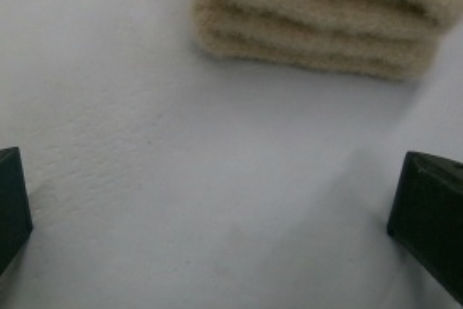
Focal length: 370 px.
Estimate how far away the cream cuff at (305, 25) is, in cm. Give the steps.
True size ≈ 6.8 cm
Opposite edges: (195, 25), (455, 25)
Size in pixels = 455 - 195 = 260 px
Distance = focal length · true size / size in pixels = 370 · 6.8 / 260 = 9.7 cm
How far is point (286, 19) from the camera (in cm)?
10.1
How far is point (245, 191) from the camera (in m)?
0.10
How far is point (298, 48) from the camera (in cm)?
10.7
